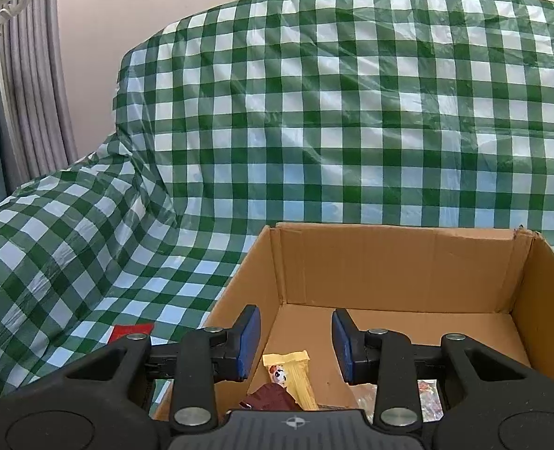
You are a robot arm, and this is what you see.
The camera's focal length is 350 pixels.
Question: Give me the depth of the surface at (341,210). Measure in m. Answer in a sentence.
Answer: From the viewpoint of this photo, the surface at (341,210) is 0.533 meters away.

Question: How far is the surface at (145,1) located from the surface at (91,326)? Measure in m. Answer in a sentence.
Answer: Between the surface at (145,1) and the surface at (91,326), the distance is 0.746 meters.

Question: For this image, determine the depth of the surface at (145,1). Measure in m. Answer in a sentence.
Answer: The image puts the surface at (145,1) at a depth of 0.691 meters.

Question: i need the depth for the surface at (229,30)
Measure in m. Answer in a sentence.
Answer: The camera depth at the surface at (229,30) is 0.534 meters.

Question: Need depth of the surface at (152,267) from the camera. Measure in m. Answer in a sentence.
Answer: The distance from the camera to the surface at (152,267) is 0.543 meters.

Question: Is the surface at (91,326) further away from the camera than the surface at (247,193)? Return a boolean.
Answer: False

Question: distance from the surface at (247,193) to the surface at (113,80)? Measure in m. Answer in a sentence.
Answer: A straight line from the surface at (247,193) to the surface at (113,80) would be 0.570 meters long.

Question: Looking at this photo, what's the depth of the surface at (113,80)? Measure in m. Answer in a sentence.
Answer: From the look of it, the surface at (113,80) is 0.808 meters from the camera.

